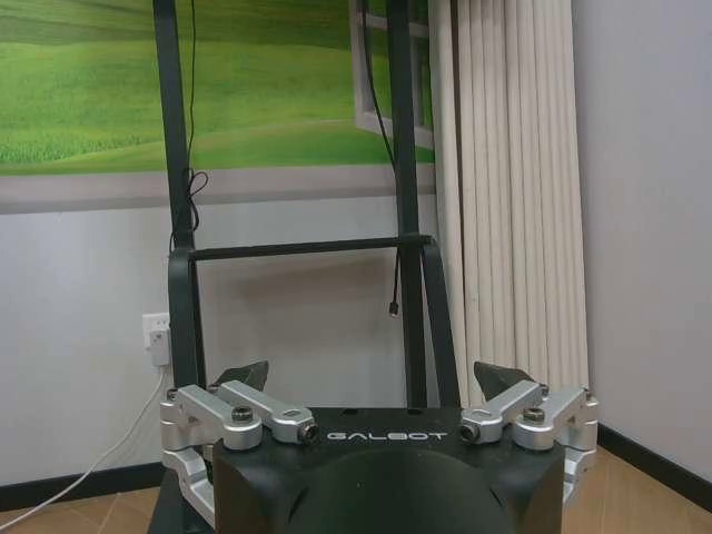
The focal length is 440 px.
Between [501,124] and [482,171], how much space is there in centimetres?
12.9

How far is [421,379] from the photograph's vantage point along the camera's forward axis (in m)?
1.090

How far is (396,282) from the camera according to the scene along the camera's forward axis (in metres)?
1.073

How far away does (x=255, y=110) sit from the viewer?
107.0 cm

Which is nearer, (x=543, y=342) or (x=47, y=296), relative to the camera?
(x=47, y=296)

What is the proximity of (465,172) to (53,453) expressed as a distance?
1197mm

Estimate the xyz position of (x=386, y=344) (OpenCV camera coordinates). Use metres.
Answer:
(0.101, 0.201, 1.191)

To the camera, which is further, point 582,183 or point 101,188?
point 582,183

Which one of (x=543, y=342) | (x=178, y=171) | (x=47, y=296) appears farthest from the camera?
(x=543, y=342)

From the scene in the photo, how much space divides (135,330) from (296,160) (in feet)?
1.891

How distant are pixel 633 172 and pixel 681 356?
42.0 centimetres

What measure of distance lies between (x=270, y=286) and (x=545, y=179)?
74.6 cm

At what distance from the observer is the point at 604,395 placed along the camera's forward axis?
1.126m

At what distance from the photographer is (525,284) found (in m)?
1.101

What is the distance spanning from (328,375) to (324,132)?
63.4cm

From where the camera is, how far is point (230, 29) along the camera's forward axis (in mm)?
1042

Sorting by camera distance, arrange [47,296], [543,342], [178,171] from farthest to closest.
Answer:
1. [543,342]
2. [47,296]
3. [178,171]

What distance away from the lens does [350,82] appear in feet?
3.654

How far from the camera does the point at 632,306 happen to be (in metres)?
1.031

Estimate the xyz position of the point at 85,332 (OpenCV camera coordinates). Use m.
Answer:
(-0.630, 0.146, 1.030)

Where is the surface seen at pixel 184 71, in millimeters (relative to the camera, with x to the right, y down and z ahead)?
(-392, -473, 1025)

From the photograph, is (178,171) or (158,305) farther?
(158,305)

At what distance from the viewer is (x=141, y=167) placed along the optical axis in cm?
102.7
